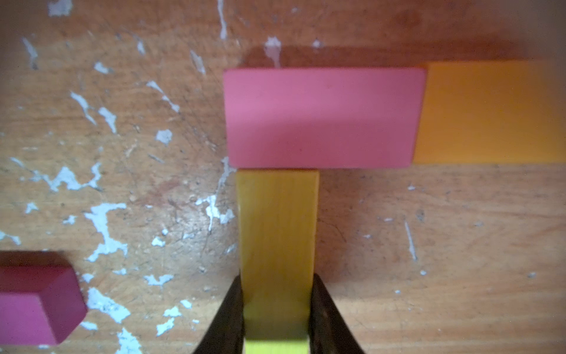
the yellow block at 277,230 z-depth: 7.4 centimetres
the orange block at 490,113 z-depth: 6.1 centimetres
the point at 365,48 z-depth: 7.3 centimetres
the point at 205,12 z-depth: 7.0 centimetres
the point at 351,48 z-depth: 7.3 centimetres
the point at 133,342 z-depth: 11.2 centimetres
